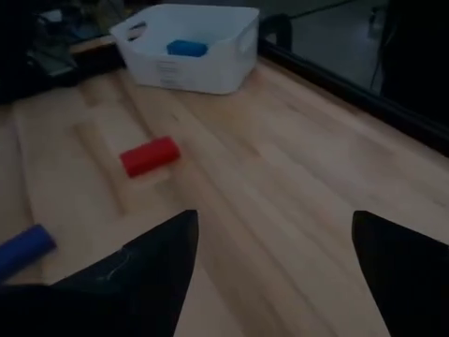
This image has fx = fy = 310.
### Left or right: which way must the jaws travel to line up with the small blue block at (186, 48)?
Left

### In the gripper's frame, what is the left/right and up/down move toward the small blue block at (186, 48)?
111 mm left, then 67 mm up

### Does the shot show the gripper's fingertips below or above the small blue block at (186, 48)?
Below

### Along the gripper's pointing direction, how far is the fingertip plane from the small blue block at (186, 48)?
Approx. 427 mm

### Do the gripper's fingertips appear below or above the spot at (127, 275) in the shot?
Above

